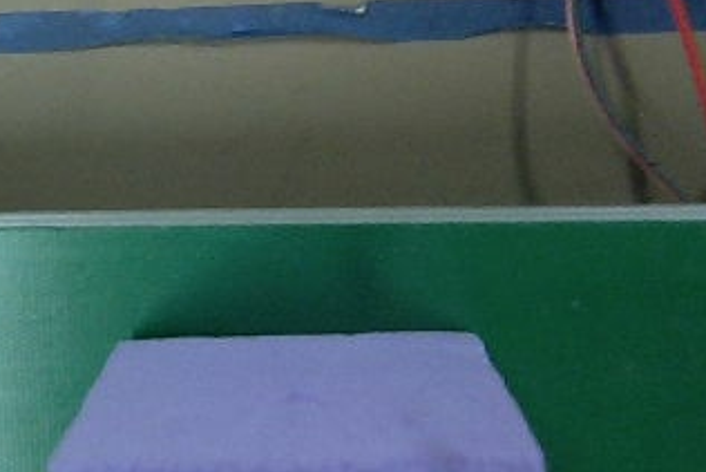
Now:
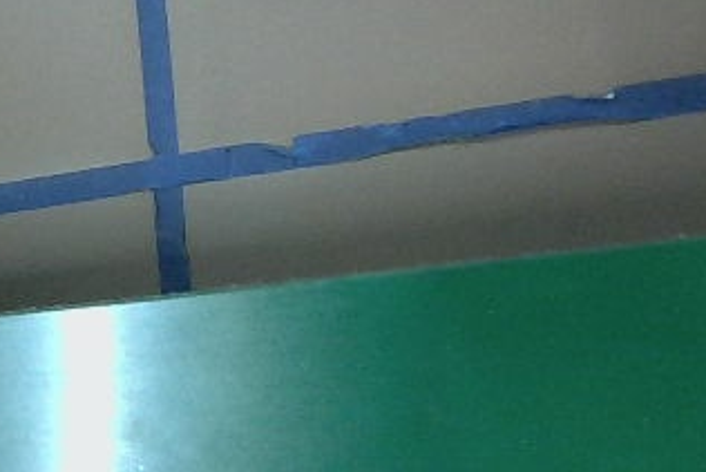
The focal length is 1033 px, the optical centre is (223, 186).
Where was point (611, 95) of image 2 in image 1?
[361, 8]
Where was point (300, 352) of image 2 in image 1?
out of view
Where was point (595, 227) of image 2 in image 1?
[327, 158]
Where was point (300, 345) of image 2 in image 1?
out of view
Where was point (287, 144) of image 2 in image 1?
out of view
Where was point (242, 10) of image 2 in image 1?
out of view
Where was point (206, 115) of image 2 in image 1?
out of view
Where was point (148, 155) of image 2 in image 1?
out of view
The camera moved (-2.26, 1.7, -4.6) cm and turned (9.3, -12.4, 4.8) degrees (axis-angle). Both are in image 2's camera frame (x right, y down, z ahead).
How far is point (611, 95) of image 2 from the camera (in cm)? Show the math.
Match in image 1: (361, 8)
Lens distortion: small
With the camera's turn undone = (361, 8) rotated by (-9.3, 12.4, -4.8) degrees = (586, 152)
Parallax in y = 152 − 95 = 57 px
Pixels from centre = 152 − 186 = -34 px
Depth = (focal length × move down − pixels from centre × move ahead) / parallax = (1033 × 1.7 − (-34) × (-4.6)) / 57 = (1756.1 − 156.4) / 57 = 1599.7 / 57 = 28.1 cm
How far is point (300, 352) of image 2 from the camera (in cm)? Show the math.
Match in image 1: out of view, so can't triangulate
Depth ≈ 22.8 cm
